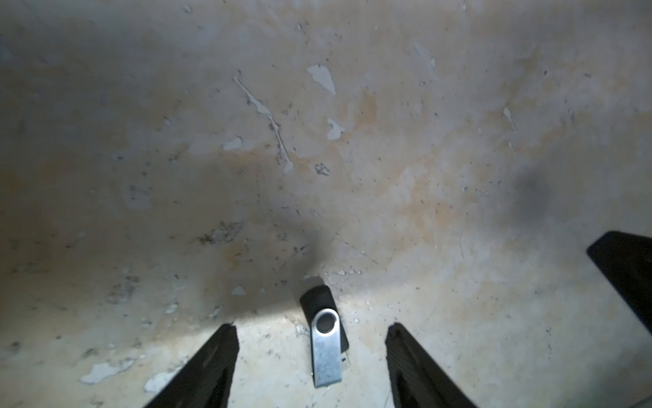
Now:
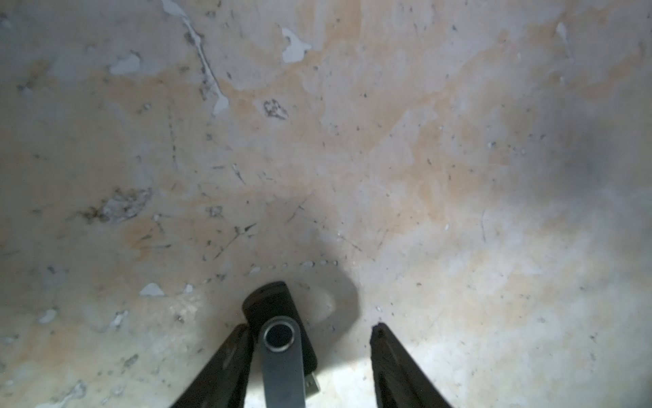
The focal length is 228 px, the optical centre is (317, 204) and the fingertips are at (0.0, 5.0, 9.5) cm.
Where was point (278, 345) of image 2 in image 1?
[325, 329]
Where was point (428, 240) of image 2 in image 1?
[423, 256]
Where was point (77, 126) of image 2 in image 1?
[201, 183]
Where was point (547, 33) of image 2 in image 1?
[497, 115]
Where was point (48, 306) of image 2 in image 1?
[172, 301]
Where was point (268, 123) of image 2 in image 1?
[317, 178]
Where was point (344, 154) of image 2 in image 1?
[366, 197]
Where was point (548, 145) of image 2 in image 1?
[503, 188]
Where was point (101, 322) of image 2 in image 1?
[204, 313]
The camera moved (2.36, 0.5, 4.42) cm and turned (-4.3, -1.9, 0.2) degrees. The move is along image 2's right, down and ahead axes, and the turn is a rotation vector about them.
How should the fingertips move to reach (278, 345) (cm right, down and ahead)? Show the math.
Match in image 1: (325, 329)
Lens distortion: small
Without the rotation = (325, 329) rotated by (4.3, 1.9, -0.2) degrees = (333, 308)
Shift in x = 333 - 278 = 55 px
Pixels from centre = 333 - 317 = 16 px
Depth = (focal length × move right - pixels from centre × move ahead) / shift = (228 × 2.36 - 16 × 4.42) / 55 = (538.08 - 70.72) / 55 = 467.36 / 55 = 8.5 cm
Right of the camera ≈ -1.4 cm
Down from the camera ≈ 4.9 cm
From the fingertips = (right, down, depth) - fingertips = (-1.4, 4.9, 8.5) - (0.0, 5.0, 9.5) = (-1.4, -0.1, -1.0) cm
Is that point where the fingertips would close? yes
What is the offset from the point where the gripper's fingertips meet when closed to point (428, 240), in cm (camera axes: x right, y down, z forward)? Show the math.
Match in image 1: (423, 256)
Lens distortion: small
Without the rotation = (423, 256) rotated by (4.3, 1.9, -0.2) degrees = (431, 239)
Shift in x = 431 - 428 = 3 px, too small to triangulate
Estimated depth ≈ 10.9 cm
Right of the camera = (x - centre x) × depth / focal length = (428 - 317) × 10.9 / 228 = 5.3 cm
Down from the camera = (y - centre y) × depth / focal length = (240 - 204) × 10.9 / 228 = 1.7 cm
From the fingertips = (right, down, depth) - fingertips = (5.3, 1.7, 10.9) - (0.0, 5.0, 9.5) = (5.3, -3.3, 1.4) cm
Is that point where the fingertips would close? no
